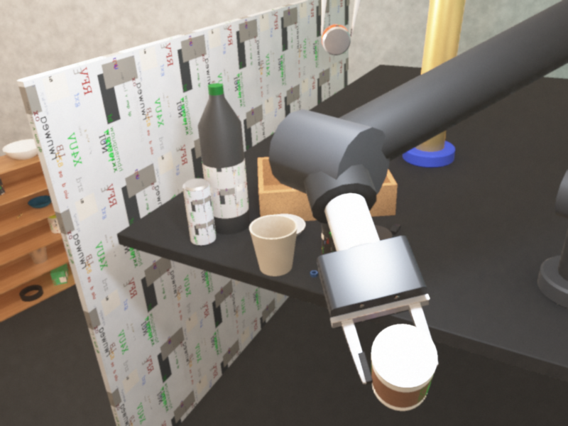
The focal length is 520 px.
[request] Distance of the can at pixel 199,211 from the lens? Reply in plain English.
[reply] By my estimate, the can at pixel 199,211 is 104.0 cm from the camera.
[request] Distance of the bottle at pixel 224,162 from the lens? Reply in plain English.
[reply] By my estimate, the bottle at pixel 224,162 is 104.1 cm from the camera.
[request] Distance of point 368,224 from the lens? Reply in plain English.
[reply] By my estimate, point 368,224 is 54.2 cm from the camera.
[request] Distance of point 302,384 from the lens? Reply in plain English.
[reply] By my estimate, point 302,384 is 196.1 cm from the camera.
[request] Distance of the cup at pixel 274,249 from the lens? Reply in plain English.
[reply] By my estimate, the cup at pixel 274,249 is 93.8 cm from the camera.
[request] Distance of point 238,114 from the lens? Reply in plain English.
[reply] By my estimate, point 238,114 is 176.3 cm from the camera.
